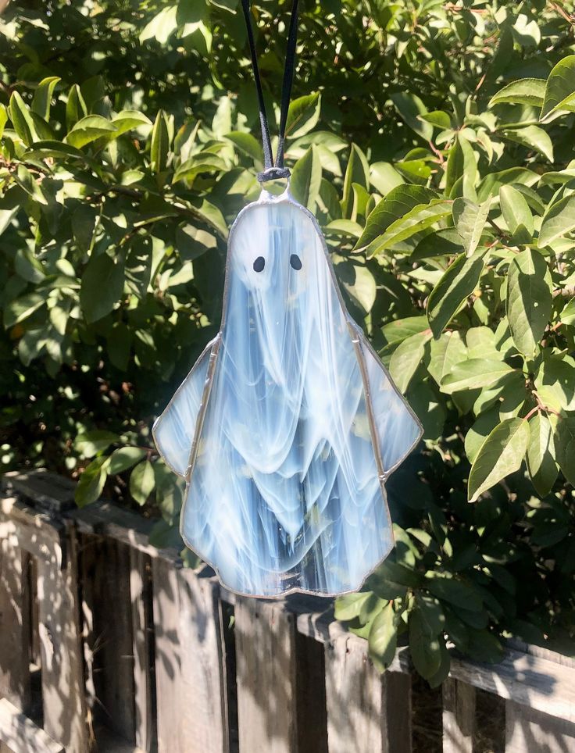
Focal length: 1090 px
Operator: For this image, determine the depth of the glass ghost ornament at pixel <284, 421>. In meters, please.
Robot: 0.48 m
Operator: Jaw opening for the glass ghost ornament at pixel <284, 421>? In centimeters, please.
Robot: 12 cm
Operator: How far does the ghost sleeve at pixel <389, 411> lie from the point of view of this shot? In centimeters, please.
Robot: 47 cm
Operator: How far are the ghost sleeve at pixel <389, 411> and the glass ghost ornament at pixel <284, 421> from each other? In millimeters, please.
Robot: 46 mm
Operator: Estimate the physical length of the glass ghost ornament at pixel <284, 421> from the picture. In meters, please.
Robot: 0.17 m
